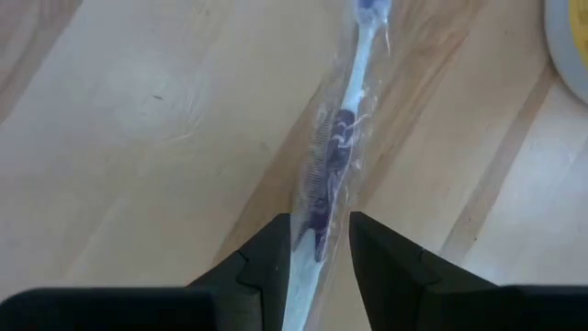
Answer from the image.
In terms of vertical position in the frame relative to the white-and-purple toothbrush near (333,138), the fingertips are further down.
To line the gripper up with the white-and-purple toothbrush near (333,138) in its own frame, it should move 0.5 cm right and 2.5 cm up.
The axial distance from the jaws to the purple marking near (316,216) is 1.2 cm.
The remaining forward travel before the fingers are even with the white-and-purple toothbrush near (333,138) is 2.3 cm.
